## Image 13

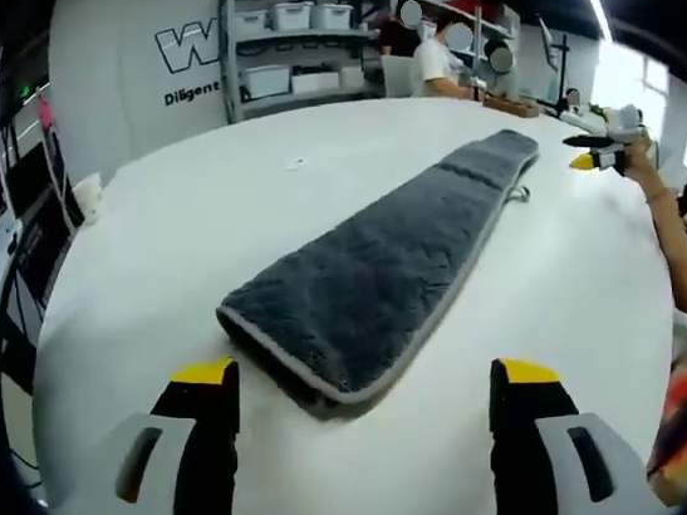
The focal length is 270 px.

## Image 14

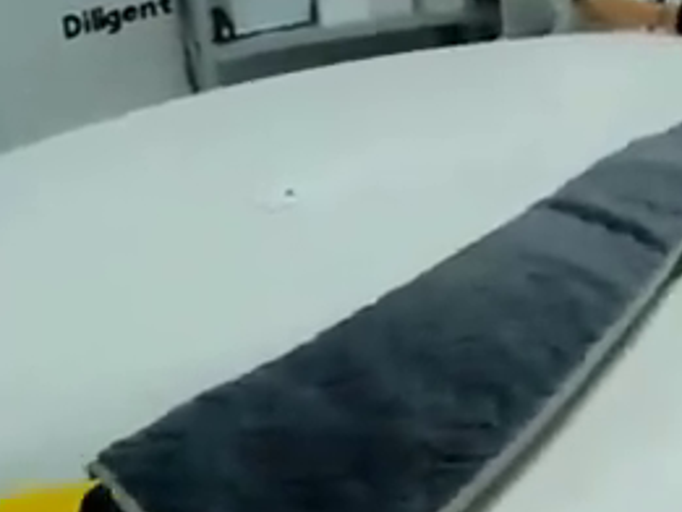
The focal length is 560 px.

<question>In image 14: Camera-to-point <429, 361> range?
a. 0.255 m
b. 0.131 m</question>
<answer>a</answer>
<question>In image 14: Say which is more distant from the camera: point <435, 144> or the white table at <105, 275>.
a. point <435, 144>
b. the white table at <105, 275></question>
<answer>a</answer>
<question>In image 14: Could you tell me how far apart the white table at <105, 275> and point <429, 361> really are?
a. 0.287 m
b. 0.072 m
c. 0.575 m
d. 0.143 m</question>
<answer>a</answer>
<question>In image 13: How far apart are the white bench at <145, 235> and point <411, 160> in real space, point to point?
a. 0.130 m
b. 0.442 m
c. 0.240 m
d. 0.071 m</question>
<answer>b</answer>
